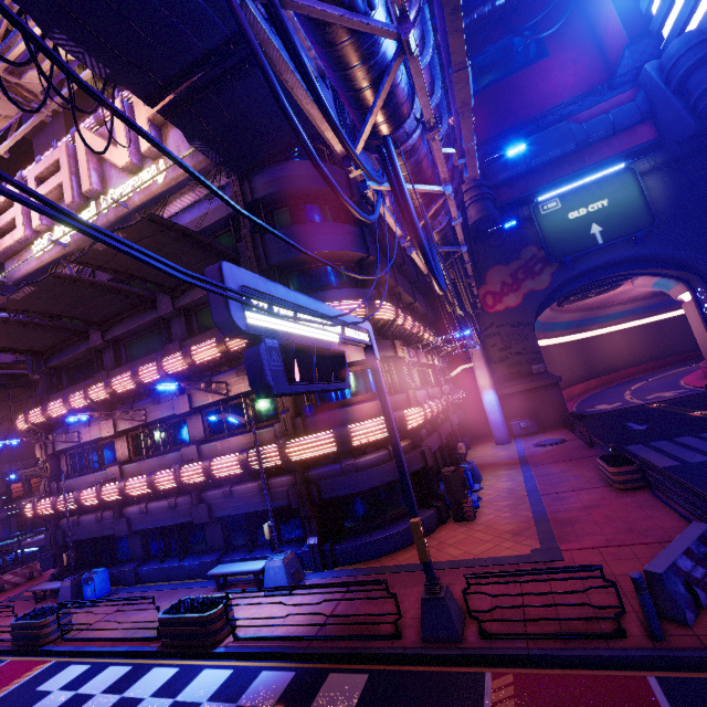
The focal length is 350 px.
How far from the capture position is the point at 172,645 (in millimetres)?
9961

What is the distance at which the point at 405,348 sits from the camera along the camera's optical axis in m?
18.3

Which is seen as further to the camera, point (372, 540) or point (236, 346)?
point (236, 346)

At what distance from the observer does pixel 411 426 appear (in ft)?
46.4

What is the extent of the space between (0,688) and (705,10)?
2153 inches

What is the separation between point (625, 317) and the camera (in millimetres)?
57719

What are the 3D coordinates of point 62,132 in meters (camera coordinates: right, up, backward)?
(-19.39, 14.75, -23.55)

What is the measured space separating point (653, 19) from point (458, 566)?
159 feet

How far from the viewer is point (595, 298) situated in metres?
47.6

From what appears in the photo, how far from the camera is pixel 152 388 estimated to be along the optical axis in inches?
644

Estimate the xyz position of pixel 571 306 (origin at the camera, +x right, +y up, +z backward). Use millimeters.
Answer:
(29220, 6288, -47344)

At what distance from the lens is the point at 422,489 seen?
14.5 m

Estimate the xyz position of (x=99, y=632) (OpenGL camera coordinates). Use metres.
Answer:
(-8.75, -9.62, -12.20)

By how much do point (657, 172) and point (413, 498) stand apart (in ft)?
112

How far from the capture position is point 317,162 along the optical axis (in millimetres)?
5152

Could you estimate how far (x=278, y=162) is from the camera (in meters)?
15.0

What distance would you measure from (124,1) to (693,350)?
7920cm

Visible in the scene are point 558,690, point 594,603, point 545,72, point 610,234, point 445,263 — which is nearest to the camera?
point 558,690

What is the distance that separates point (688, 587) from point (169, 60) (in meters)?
17.3

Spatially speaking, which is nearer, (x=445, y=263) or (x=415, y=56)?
(x=415, y=56)

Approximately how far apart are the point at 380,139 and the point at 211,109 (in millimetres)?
7063

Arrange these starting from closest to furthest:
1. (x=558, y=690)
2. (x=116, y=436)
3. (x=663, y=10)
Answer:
(x=558, y=690) < (x=116, y=436) < (x=663, y=10)

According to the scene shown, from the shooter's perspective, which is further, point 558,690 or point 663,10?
point 663,10
